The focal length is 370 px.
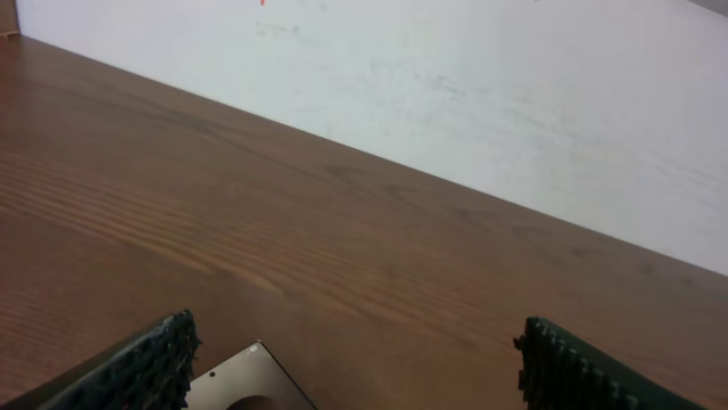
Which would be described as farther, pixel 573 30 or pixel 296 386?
pixel 573 30

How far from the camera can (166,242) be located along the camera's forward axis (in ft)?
1.034

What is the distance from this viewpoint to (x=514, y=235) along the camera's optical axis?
0.553 meters

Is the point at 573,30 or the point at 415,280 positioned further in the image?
the point at 573,30

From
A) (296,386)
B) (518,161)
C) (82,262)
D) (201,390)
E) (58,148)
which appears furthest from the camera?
(518,161)

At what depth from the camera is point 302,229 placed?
0.391 metres

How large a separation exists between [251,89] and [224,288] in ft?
1.226

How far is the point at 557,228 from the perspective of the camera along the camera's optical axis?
0.631 m

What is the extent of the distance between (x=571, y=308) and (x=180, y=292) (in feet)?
1.396

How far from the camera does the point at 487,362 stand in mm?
326

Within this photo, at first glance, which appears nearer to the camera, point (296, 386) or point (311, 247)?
point (296, 386)

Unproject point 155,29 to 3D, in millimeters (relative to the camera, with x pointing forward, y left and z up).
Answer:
(534, 309, 257)

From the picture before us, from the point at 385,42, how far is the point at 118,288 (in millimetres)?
443

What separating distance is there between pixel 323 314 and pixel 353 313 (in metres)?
0.027

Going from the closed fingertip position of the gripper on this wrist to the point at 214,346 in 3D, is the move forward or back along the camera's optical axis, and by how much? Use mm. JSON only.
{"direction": "forward", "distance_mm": 159}

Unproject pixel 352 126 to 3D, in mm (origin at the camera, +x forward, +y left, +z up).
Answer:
(594, 24, 125)

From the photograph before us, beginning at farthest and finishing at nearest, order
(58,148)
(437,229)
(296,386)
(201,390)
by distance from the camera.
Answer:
(437,229) → (58,148) → (296,386) → (201,390)

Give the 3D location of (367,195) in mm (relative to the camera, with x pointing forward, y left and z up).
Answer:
(498, -1, 13)

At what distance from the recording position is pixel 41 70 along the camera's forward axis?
482 millimetres

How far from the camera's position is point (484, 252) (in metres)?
0.480

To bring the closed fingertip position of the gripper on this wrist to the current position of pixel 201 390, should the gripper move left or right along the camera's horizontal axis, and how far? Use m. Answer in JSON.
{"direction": "left", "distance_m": 0.098}

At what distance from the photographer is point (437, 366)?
30.4 centimetres

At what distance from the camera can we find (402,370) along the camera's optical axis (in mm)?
290

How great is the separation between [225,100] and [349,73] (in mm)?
202

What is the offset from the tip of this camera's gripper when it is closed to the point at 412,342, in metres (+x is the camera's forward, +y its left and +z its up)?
(0.222, -0.040, -0.084)

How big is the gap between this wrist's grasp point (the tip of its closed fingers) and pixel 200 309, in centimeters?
22.1
